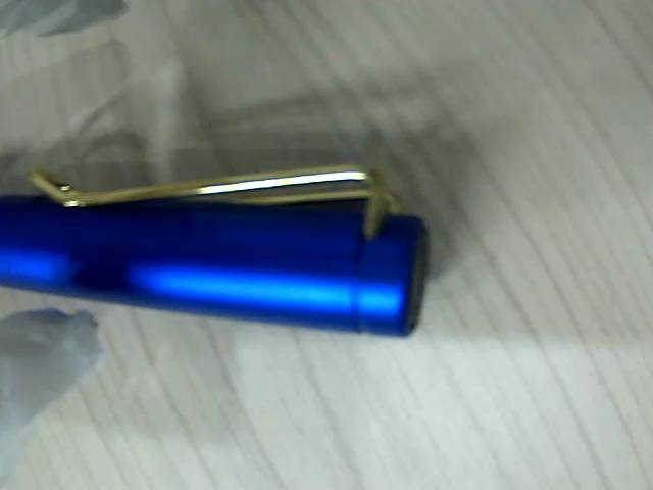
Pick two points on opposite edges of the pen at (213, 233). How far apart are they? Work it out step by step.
Actual size ≈ 1.4 cm
Edge pixels: (205, 312), (219, 179)
Size in pixels = √((219 - 205)² + (312 - 179)²) = 134 px
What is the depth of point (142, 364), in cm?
7.3
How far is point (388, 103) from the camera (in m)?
0.064
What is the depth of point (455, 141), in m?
0.063
